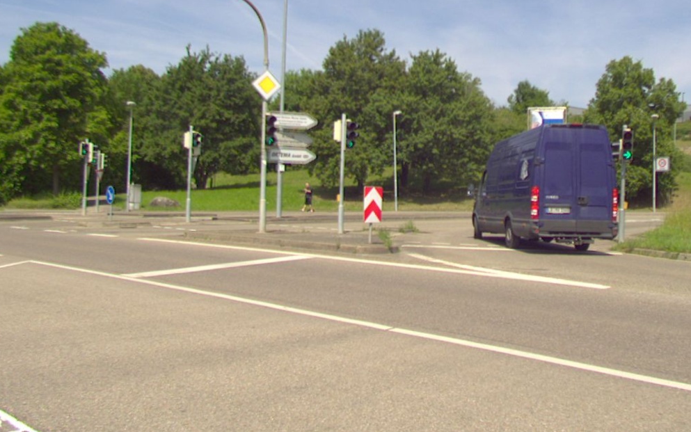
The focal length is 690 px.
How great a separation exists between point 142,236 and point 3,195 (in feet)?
111

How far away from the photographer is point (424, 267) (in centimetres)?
1212

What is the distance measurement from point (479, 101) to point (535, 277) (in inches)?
1595

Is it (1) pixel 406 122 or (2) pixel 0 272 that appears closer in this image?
(2) pixel 0 272

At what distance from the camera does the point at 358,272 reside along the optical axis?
37.8 ft

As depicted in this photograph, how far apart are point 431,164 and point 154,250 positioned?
34.2m

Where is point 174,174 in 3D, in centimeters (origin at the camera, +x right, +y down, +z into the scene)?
(-1688, -413, 7148)

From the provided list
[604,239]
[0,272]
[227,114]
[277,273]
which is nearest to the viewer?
[277,273]

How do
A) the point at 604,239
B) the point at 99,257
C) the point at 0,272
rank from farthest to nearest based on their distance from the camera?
the point at 99,257 → the point at 604,239 → the point at 0,272

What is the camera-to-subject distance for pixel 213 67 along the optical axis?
62.9 meters

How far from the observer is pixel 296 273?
38.4 feet

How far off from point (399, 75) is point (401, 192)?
30.0ft

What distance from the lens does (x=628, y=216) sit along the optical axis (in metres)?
14.2

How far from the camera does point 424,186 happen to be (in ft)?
173

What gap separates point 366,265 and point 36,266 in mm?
5978

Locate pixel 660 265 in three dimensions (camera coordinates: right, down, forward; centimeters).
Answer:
(587, 90, 1246)

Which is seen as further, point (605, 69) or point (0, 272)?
point (605, 69)

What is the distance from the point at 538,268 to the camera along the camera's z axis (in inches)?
473

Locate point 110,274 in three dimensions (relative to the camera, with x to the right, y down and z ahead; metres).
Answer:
(-3.80, 0.91, 11.95)

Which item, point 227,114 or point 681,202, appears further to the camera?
point 227,114

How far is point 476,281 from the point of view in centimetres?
1032

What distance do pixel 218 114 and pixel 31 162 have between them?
58.6 ft

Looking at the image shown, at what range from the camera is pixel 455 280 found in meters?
10.3
